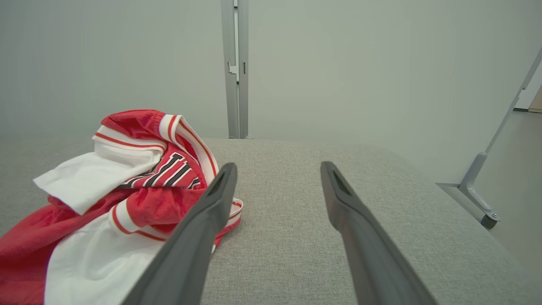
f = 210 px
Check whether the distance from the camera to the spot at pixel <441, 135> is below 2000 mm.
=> yes
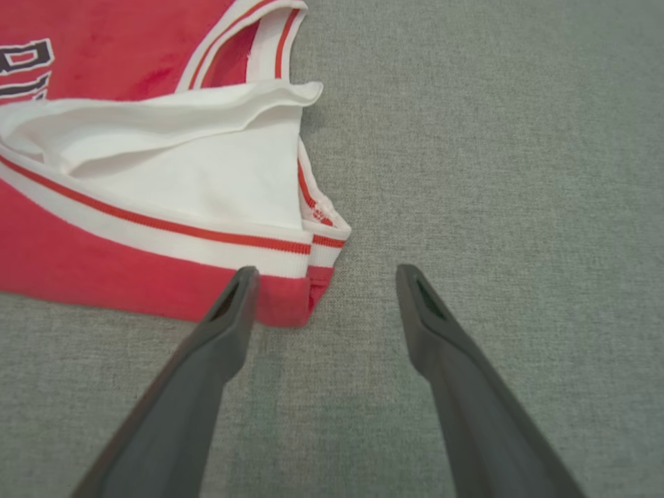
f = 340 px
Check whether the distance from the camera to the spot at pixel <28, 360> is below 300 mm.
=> yes
